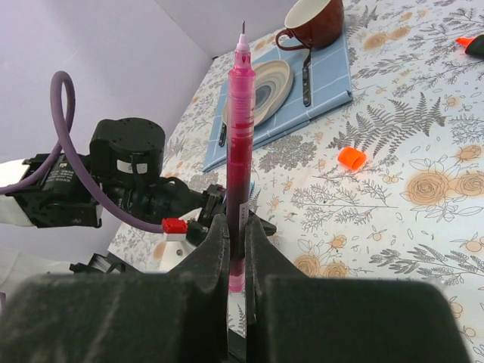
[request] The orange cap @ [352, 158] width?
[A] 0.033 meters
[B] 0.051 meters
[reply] [A] 0.033 meters
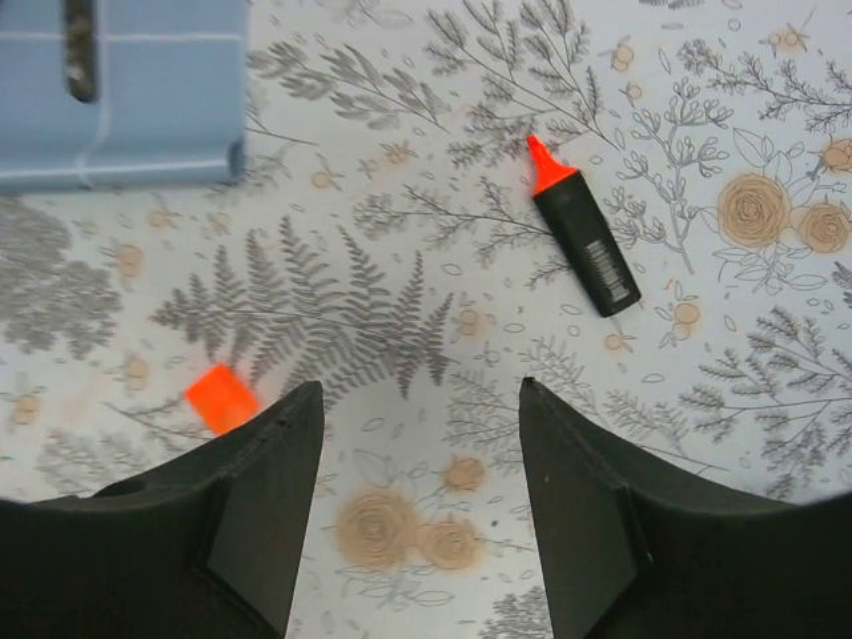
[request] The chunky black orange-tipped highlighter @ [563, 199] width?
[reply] 0.025 meters
